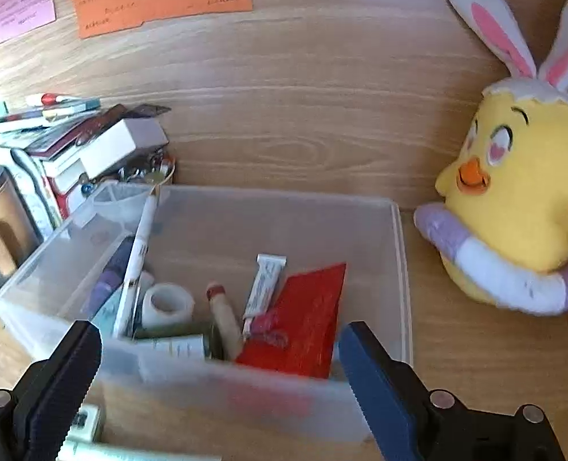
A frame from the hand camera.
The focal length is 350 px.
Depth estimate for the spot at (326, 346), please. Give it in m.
0.201 m
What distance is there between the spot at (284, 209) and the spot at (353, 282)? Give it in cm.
8.6 cm
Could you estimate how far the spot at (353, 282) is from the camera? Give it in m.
0.296 m
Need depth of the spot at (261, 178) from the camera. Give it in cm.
39.2 cm
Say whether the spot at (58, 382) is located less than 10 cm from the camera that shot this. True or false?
true
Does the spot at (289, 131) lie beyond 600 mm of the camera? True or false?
false
